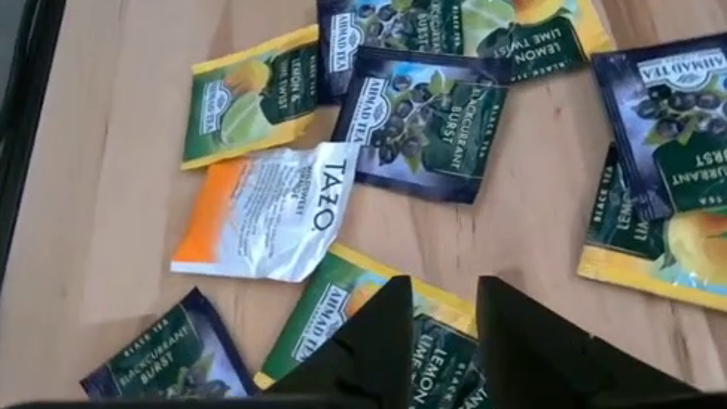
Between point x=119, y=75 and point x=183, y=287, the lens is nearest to point x=183, y=287.
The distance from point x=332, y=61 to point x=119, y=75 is 13.9 cm.
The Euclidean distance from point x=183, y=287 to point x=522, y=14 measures 19.9 cm.
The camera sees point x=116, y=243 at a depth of 24.9 cm.
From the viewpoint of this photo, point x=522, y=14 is 21.8 cm away.
